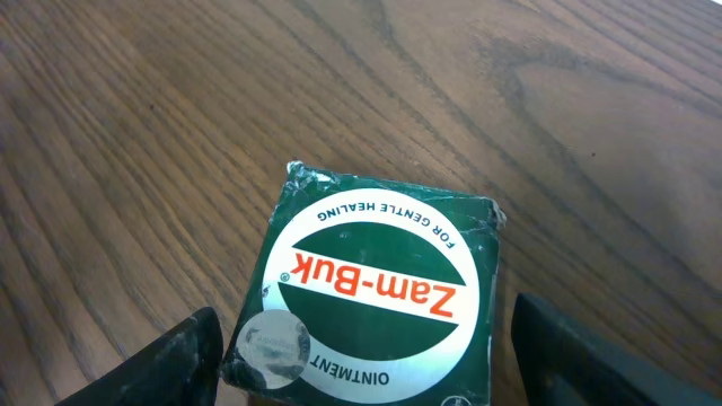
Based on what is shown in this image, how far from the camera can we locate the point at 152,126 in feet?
0.480

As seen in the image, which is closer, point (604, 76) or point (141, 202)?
point (141, 202)

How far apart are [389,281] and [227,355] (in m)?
0.044

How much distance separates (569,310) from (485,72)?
3.91 inches

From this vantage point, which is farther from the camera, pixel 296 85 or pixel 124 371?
pixel 296 85

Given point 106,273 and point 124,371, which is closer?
point 124,371

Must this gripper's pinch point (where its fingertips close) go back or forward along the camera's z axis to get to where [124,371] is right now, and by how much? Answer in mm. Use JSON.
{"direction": "back", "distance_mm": 30}

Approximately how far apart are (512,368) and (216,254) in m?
0.099

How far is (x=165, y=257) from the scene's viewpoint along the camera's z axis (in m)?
0.122

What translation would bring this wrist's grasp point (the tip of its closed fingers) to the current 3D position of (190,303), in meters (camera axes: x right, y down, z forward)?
(-0.053, -0.002, 0.021)

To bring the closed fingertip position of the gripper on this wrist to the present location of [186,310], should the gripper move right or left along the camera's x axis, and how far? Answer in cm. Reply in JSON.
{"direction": "left", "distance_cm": 5.4}

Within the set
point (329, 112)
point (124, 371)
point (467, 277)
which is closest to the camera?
point (124, 371)

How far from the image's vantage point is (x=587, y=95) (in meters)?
0.149

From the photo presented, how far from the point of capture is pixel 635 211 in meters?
0.127

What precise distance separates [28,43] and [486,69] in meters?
0.209

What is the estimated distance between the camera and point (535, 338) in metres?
0.080

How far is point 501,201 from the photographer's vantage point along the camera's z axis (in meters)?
0.130

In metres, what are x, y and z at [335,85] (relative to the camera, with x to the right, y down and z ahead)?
(-0.009, -0.049, 0.154)

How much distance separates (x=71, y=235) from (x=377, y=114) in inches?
4.69

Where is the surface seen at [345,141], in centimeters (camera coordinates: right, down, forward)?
(-0.5, -2.3, 14.1)

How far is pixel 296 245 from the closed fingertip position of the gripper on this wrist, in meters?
0.028

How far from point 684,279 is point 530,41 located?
4.38 inches

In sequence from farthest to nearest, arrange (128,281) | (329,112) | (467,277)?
(329,112)
(128,281)
(467,277)

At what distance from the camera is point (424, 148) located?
140 mm

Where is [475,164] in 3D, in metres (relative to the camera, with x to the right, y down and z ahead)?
(0.044, -0.014, 0.136)

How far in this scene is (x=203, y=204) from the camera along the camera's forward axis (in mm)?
131

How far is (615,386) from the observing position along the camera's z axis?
57mm
